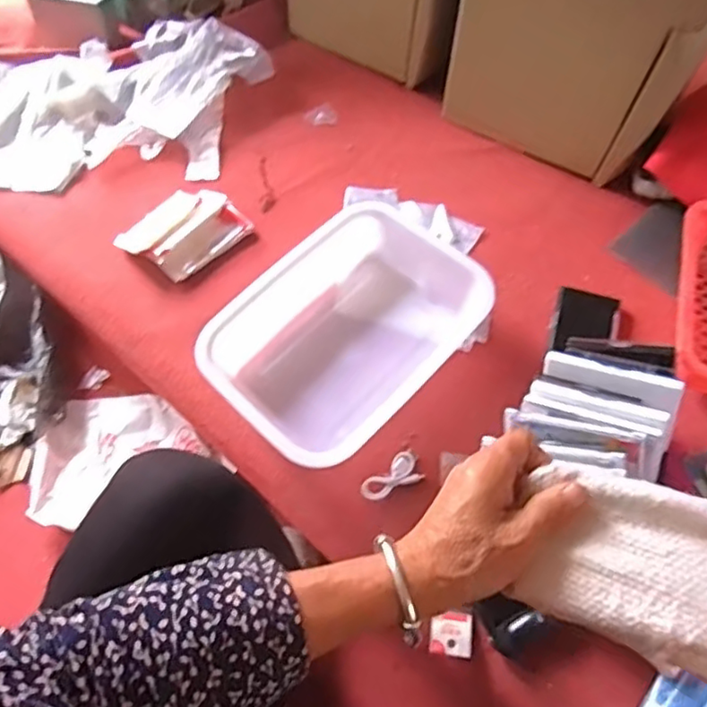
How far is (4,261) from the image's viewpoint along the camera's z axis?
0.920m

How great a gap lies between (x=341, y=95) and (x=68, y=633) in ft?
2.721

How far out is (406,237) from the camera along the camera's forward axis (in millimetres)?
733

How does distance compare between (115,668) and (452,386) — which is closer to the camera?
(115,668)

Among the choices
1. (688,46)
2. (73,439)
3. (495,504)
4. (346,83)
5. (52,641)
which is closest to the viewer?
(52,641)

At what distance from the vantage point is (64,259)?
800 millimetres

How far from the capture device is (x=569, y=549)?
0.343 metres

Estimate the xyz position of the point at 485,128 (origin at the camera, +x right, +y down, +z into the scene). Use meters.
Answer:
(0.189, -0.324, 0.864)

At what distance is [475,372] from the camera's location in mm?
687

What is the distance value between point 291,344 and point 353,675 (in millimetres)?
388

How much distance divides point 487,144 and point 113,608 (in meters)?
0.771

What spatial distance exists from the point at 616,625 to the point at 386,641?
452 mm

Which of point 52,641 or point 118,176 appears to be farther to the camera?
point 118,176

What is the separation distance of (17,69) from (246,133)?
0.374 m

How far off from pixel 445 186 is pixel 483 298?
250mm

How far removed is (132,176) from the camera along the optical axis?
2.813 feet

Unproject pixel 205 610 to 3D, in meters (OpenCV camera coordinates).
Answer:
(-0.076, 0.132, 0.318)

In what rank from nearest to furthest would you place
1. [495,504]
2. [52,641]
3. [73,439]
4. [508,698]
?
[52,641]
[495,504]
[508,698]
[73,439]

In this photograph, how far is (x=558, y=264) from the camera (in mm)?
744

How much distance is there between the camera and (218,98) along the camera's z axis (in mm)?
885

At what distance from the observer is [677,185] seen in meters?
0.710

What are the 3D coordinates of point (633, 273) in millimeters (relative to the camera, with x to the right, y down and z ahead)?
(335, -96, 730)

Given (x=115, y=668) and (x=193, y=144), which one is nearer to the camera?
(x=115, y=668)
